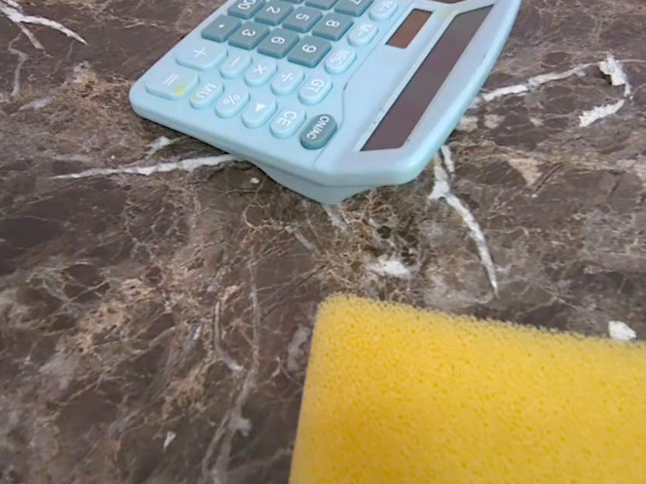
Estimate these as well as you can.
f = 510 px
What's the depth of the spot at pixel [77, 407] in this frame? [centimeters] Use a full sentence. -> The camera sees the spot at pixel [77, 407] at a depth of 16.1 cm.
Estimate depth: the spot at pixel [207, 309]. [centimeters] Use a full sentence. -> The spot at pixel [207, 309] sits 18.1 cm from the camera.
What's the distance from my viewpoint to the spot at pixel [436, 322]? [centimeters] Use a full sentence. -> The z-distance from the camera to the spot at pixel [436, 322] is 15.1 cm.
